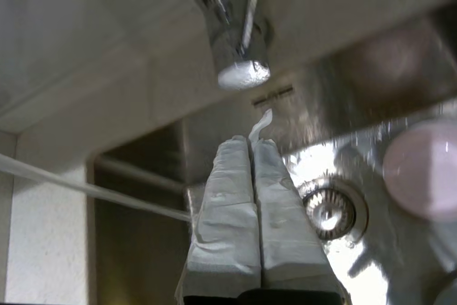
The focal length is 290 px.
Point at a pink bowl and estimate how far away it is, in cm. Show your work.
Position in the image: (443, 169)
Opposite edges: (438, 119), (448, 221)
Apparent span = √((448 − 438)² + (221 − 119)²) = 102 px
Physical span ≈ 13.9 cm
Distance = focal length × physical span ÷ apparent span = 290 × 13.9 ÷ 102 = 39.5 cm
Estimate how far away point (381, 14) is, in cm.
27.1
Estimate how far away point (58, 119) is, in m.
0.429
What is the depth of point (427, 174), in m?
0.393
